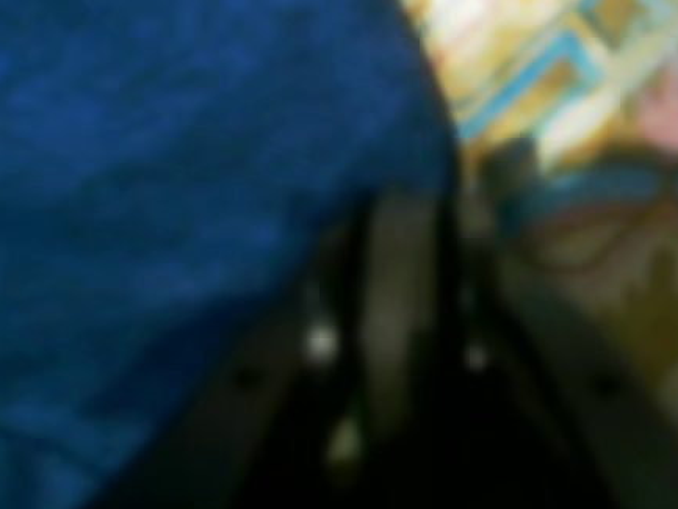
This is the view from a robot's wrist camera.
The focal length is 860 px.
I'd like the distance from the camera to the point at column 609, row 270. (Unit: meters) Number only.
0.120
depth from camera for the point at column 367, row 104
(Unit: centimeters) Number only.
10.9
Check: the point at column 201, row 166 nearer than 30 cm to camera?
yep
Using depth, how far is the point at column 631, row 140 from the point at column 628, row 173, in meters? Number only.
0.005
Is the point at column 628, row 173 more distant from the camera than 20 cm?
nope
